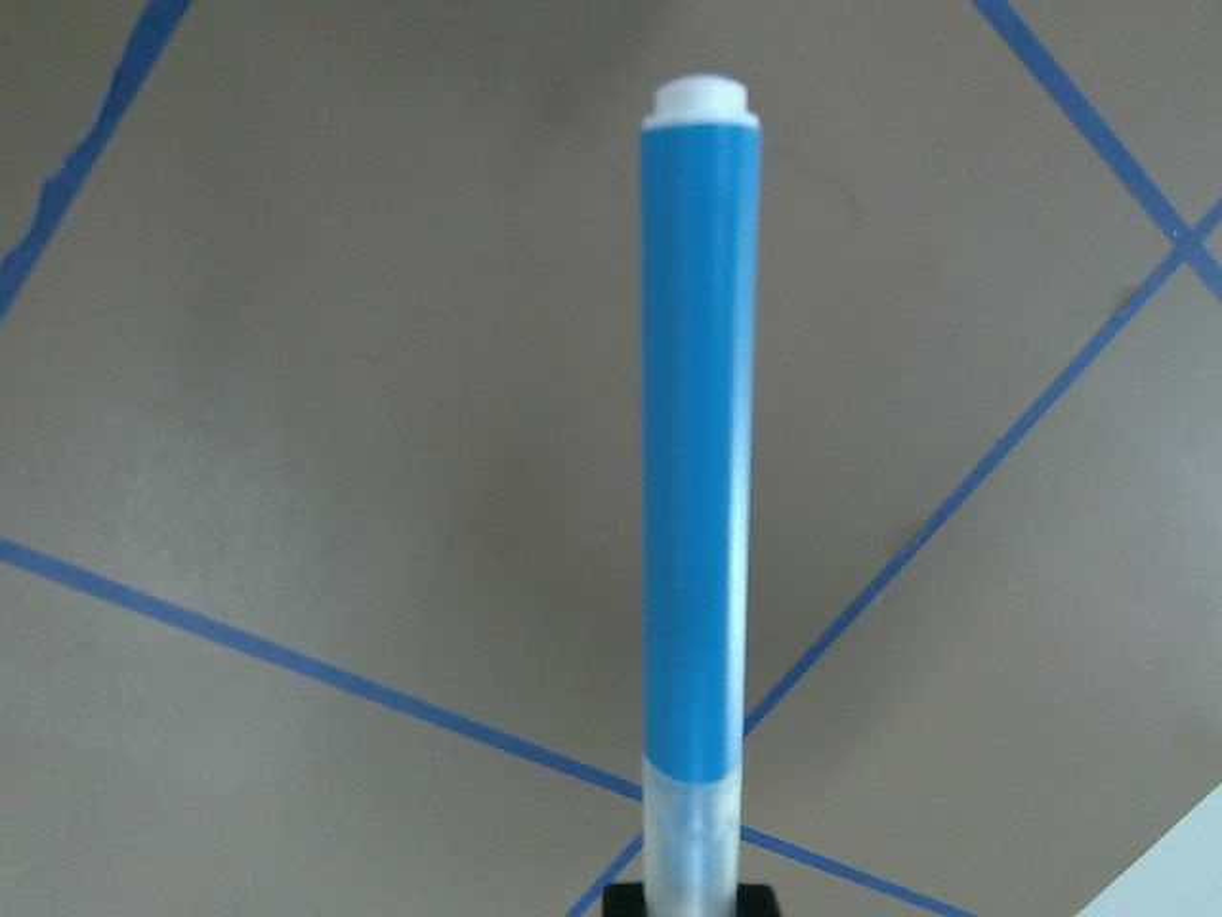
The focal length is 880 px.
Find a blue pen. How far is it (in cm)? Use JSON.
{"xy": [701, 132], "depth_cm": 11.1}
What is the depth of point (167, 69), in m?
0.287
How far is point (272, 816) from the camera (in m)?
0.436
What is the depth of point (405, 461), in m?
0.370
